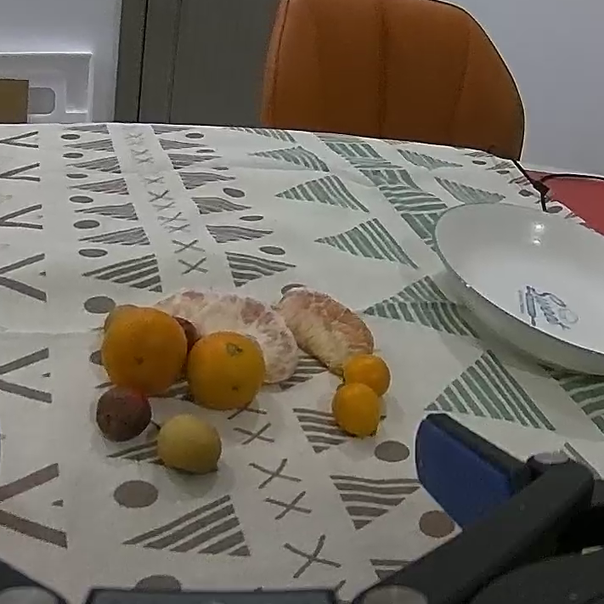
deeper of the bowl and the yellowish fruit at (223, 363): The bowl
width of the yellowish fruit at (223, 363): 0.038 m
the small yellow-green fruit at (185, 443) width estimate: 0.029 m
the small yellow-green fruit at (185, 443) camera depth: 0.267 m
